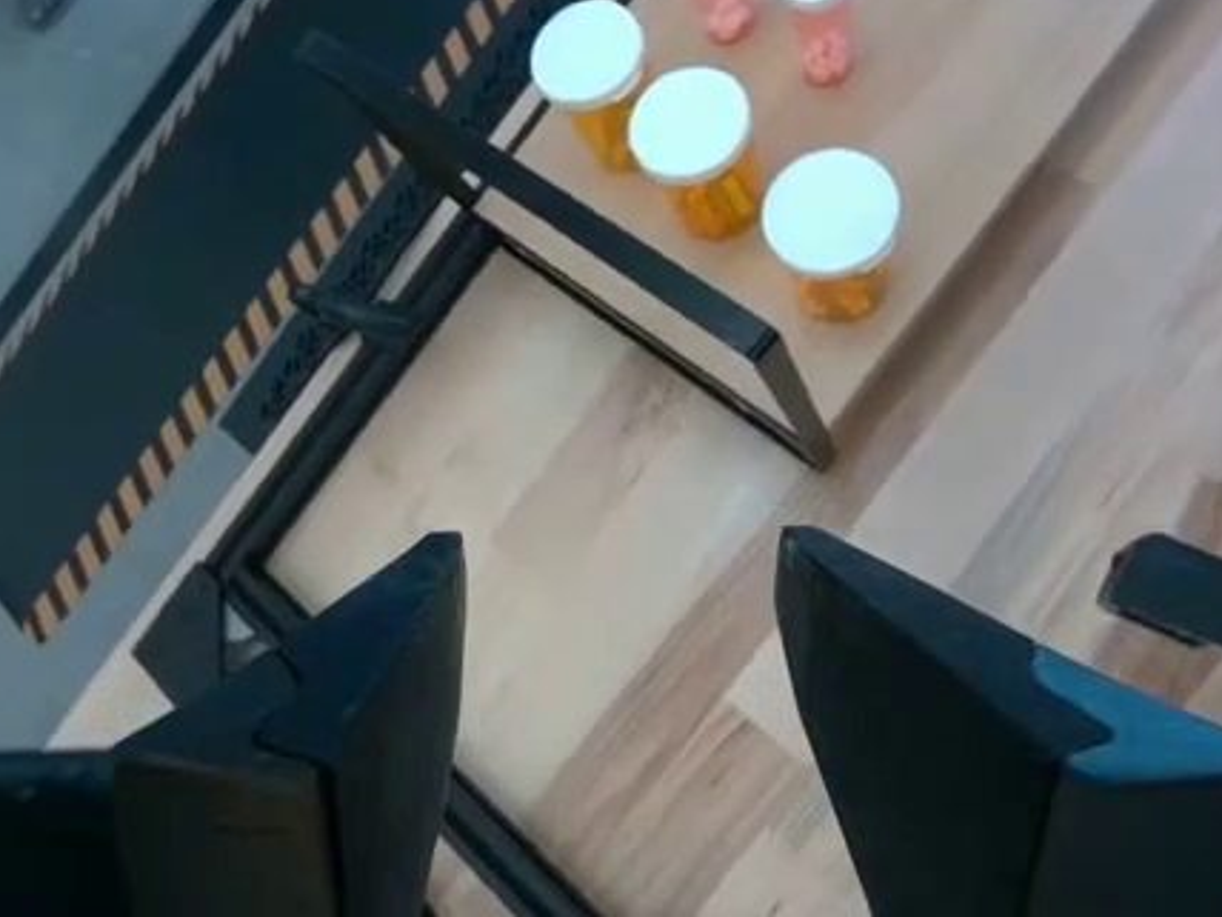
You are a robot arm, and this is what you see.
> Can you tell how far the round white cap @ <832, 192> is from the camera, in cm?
31 centimeters
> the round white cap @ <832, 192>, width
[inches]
2 inches
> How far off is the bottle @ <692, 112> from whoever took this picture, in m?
0.34 meters
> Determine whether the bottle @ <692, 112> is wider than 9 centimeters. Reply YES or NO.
NO
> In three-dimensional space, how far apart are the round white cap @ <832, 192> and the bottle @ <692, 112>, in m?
0.06 meters
